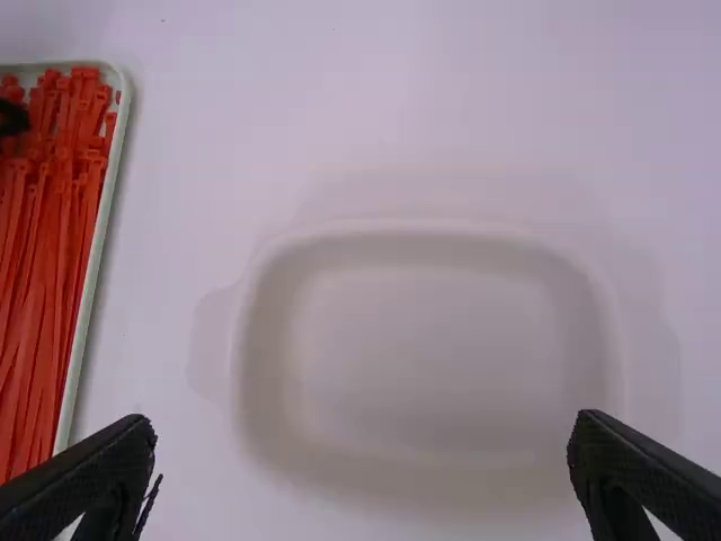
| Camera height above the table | 26.3 cm |
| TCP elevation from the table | 16.4 cm |
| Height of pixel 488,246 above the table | 2.7 cm |
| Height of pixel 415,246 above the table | 2.2 cm |
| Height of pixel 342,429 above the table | 0.0 cm |
